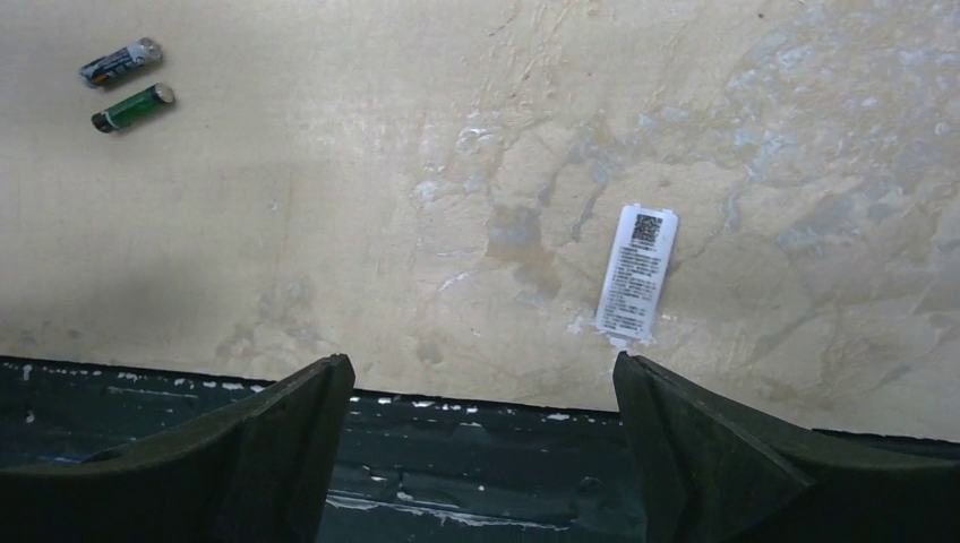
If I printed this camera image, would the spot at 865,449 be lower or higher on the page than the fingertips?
The spot at 865,449 is lower in the camera image.
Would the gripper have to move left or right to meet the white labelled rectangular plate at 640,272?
Hmm, right.
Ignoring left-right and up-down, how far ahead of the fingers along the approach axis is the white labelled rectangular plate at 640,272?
0.066 meters along the approach axis.
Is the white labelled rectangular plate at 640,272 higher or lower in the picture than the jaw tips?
The white labelled rectangular plate at 640,272 is higher in the picture.
